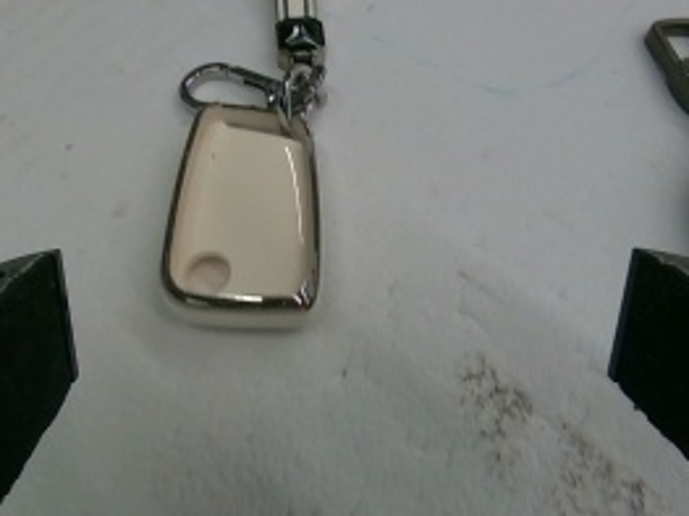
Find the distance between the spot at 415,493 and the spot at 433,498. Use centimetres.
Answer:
0.4 centimetres
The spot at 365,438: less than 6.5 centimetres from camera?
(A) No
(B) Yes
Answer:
A
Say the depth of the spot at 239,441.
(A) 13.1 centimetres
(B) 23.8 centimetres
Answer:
A
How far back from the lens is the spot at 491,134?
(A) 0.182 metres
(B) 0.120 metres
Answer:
A
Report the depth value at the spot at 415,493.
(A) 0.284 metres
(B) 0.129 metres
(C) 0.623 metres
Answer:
B
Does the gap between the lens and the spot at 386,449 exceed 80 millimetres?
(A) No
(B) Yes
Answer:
B
